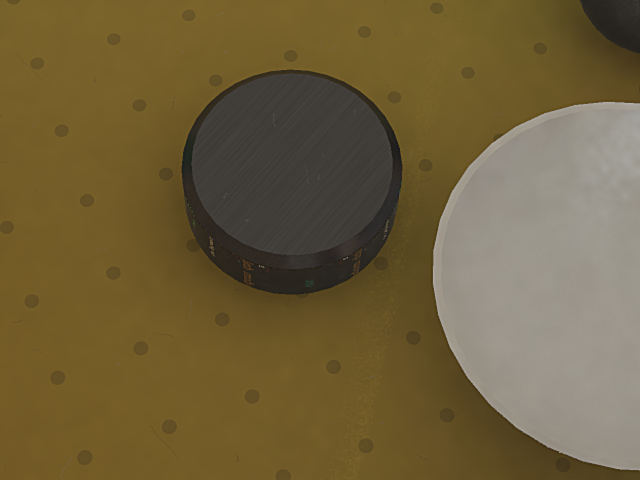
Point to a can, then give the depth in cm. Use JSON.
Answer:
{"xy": [291, 181], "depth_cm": 58.2}

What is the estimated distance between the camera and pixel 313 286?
59.1 cm

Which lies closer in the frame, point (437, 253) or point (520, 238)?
point (437, 253)

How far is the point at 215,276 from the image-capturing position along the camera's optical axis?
1.981 ft

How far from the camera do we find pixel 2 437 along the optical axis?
576 mm

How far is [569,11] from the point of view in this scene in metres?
0.656

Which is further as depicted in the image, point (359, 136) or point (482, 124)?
point (482, 124)

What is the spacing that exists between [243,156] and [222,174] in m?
0.011

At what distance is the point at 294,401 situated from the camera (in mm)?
585

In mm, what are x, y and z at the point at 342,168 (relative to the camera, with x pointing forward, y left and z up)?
(585, -9, 27)

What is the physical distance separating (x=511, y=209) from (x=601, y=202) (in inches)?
1.52

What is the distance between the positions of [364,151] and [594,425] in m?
0.135

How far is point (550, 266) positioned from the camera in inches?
23.82

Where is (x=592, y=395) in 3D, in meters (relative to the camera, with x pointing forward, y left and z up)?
(0.585, -0.104, -0.059)

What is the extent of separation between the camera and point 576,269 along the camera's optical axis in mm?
605

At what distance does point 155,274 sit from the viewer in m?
0.603

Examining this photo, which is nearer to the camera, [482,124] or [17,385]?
[17,385]

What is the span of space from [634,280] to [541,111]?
8.3cm
